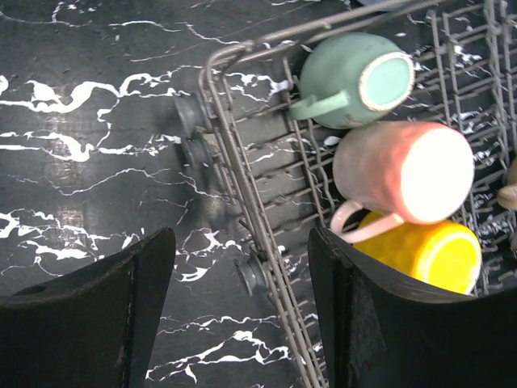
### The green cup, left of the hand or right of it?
Right.

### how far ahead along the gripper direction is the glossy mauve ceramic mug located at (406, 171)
About 3.2 inches.

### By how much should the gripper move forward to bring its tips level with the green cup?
About 5.5 inches.

